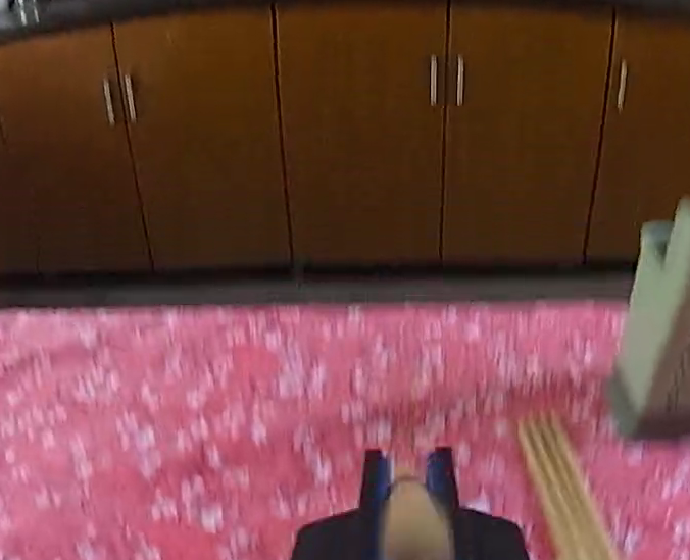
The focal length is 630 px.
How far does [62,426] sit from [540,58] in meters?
1.27

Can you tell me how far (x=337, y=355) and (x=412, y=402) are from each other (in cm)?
6.4

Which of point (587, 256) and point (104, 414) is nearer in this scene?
point (104, 414)

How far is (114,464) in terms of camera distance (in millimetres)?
317

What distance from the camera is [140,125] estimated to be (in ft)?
4.69

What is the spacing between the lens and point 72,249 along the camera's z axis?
5.341 ft

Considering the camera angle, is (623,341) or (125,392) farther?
(125,392)

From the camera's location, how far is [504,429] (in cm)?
33.1

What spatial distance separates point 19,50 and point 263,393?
138.4cm

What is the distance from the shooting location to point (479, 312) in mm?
425

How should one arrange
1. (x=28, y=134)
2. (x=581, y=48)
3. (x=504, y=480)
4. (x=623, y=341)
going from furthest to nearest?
(x=28, y=134)
(x=581, y=48)
(x=623, y=341)
(x=504, y=480)

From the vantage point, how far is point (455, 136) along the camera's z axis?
1.42 m

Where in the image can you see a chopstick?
[412, 537]

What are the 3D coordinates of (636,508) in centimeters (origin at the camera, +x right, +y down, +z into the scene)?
(14.5, 11.5, 27.6)

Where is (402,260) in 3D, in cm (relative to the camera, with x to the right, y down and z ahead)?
(14.8, -5.0, 161.0)

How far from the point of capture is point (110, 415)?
351 millimetres

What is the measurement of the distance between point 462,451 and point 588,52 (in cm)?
123.8

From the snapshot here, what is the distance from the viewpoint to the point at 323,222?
61.40 inches
